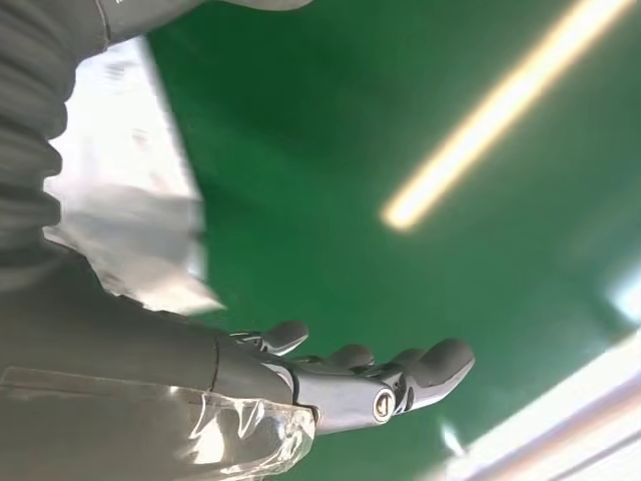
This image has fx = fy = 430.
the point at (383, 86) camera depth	214 mm
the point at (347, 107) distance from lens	222 mm
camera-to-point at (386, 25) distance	200 mm
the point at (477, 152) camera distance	223 mm
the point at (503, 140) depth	218 mm
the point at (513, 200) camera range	233 mm
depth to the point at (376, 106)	219 mm
